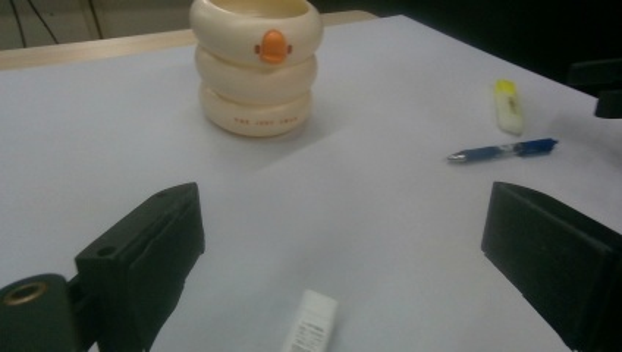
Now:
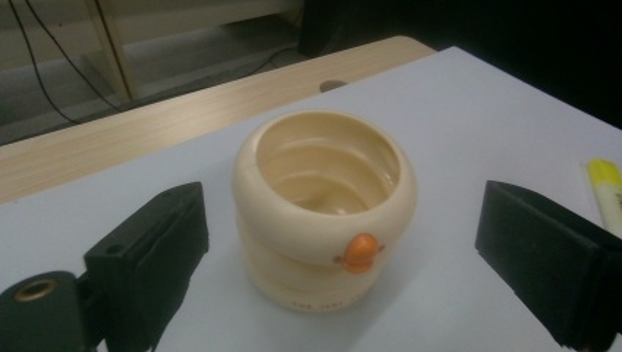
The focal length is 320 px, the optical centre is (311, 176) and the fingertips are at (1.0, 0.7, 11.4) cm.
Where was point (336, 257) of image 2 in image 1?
[256, 46]
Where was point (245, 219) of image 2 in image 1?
[198, 33]
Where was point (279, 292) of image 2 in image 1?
[224, 110]
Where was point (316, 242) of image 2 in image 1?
[241, 34]
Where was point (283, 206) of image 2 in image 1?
[220, 11]
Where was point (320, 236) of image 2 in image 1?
[244, 30]
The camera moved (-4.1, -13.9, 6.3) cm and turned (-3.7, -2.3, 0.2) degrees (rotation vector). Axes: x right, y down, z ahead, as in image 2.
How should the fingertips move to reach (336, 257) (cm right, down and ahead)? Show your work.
Match in image 1: (256, 46)
Lens distortion: small
Without the rotation = (256, 46) rotated by (3.7, 2.3, -0.2) degrees = (267, 22)
Parallax in y = 22 - 257 = -235 px
Pixels from centre = 22 - 176 = -154 px
Depth = (focal length · move down - pixels from centre · move ahead) / parallax = (320 · (-13.9) - (-154) · 6.3) / (-235) = (-4448 - (-970.2)) / (-235) = -3477.8 / (-235) = 14.8 cm
Right of the camera = (x - centre x) · depth / focal length = (336 - 311) · 14.8 / 320 = 1.2 cm
Down from the camera = (y - centre y) · depth / focal length = (257 - 176) · 14.8 / 320 = 3.7 cm
From the fingertips = (right, down, depth) - fingertips = (1.2, 3.7, 14.8) - (1.0, 0.7, 11.4) = (0.2, 3.0, 3.4) cm
Would the fingertips close on that exact spot? no
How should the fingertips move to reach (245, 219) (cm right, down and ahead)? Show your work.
Match in image 1: (198, 33)
Lens distortion: small
Without the rotation = (198, 33) rotated by (3.7, 2.3, -0.2) degrees = (208, 10)
Parallax in y = 10 - 219 = -209 px
Pixels from centre = 10 - 176 = -166 px
Depth = (focal length · move down - pixels from centre · move ahead) / parallax = (320 · (-13.9) - (-166) · 6.3) / (-209) = (-4448 - (-1045.8)) / (-209) = -3402.2 / (-209) = 16.3 cm
Right of the camera = (x - centre x) · depth / focal length = (245 - 311) · 16.3 / 320 = -3.4 cm
Down from the camera = (y - centre y) · depth / focal length = (219 - 176) · 16.3 / 320 = 2.2 cm
From the fingertips = (right, down, depth) - fingertips = (-3.4, 2.2, 16.3) - (1.0, 0.7, 11.4) = (-4.4, 1.5, 4.9) cm
Would the fingertips close on that exact spot? no
